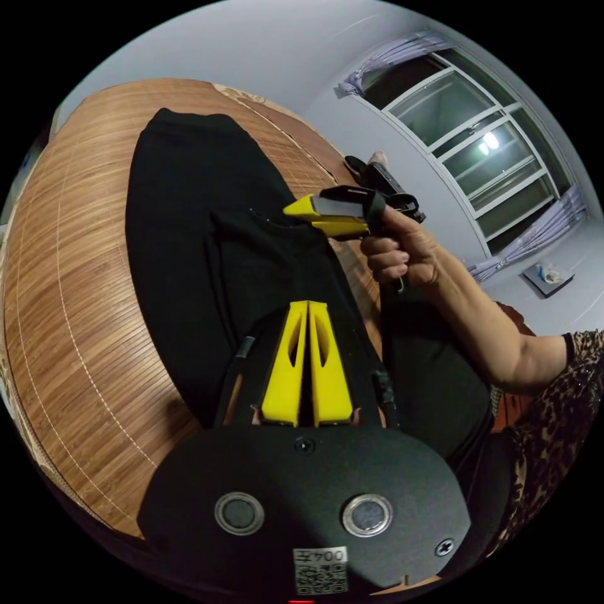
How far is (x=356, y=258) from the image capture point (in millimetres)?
434

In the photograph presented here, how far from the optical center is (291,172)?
0.429 m

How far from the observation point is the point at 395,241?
204 millimetres

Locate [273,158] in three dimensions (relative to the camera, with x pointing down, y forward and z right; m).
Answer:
(-0.437, 0.406, -0.095)

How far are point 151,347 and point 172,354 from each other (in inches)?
0.94

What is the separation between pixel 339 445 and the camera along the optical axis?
0.046 m

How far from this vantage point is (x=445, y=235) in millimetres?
1704

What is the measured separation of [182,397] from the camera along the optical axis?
0.125m

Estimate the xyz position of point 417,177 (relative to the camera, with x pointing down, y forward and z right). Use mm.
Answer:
(-1585, 1550, 1361)

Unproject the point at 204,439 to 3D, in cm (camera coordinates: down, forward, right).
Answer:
(4.6, 4.6, -3.5)

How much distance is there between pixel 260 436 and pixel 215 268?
0.528 ft

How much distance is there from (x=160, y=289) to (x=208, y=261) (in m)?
0.058

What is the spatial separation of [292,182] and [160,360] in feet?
1.575

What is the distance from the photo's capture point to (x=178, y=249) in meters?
0.147

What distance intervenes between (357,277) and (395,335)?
6.13 inches

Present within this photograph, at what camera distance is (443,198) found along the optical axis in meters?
1.512

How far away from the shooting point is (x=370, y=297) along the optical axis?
15.71 inches
